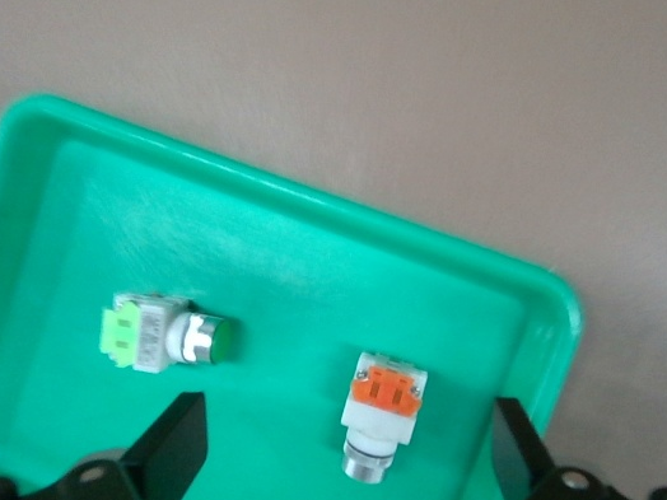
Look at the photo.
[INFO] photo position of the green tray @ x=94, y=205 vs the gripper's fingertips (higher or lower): higher
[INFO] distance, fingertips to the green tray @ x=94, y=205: 22.3 centimeters
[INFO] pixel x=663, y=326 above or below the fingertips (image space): above
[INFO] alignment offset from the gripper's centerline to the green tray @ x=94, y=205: left by 16.1 centimeters, up by 7.1 centimeters
